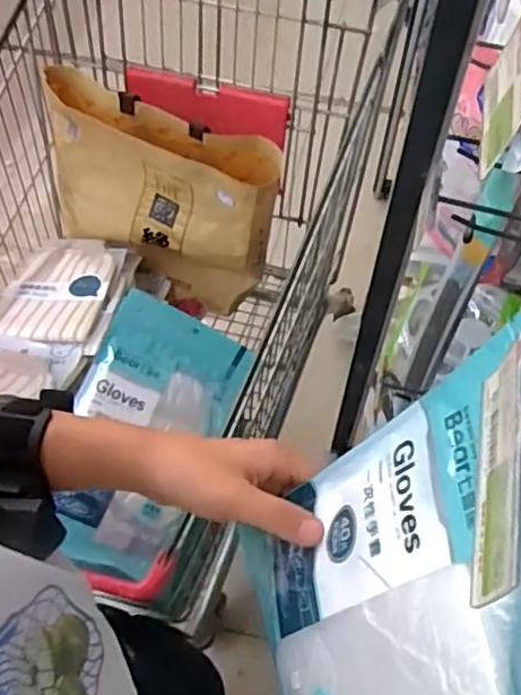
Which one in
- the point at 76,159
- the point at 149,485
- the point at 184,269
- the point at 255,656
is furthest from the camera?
the point at 255,656

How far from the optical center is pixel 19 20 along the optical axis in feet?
2.994

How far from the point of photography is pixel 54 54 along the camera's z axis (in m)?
1.045

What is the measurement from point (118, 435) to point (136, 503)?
29.7 centimetres

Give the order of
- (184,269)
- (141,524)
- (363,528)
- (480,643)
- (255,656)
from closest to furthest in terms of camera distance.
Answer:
(480,643)
(363,528)
(141,524)
(184,269)
(255,656)

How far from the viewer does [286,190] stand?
107.3 cm

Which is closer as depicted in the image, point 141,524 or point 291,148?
point 141,524

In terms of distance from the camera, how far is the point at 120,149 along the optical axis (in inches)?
37.21

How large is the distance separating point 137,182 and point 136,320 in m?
0.374

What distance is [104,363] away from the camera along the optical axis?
2.202 feet

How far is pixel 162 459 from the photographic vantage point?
368 mm

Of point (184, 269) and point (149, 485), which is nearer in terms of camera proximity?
point (149, 485)

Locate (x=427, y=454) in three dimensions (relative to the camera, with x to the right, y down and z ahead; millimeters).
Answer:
(76, 49, 294)

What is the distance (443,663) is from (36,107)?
3.225ft

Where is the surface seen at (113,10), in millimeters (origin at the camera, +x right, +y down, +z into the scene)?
(-215, -496, 963)

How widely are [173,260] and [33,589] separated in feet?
2.629

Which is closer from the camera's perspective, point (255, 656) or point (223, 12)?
point (223, 12)

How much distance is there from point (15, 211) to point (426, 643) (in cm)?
89.1

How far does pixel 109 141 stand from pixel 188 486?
0.717 meters

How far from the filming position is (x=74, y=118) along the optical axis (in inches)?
37.21

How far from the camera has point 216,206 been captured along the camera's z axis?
3.113 ft

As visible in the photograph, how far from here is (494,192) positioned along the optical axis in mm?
699

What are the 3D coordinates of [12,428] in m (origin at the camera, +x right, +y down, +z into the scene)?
(-0.143, 0.047, 0.389)
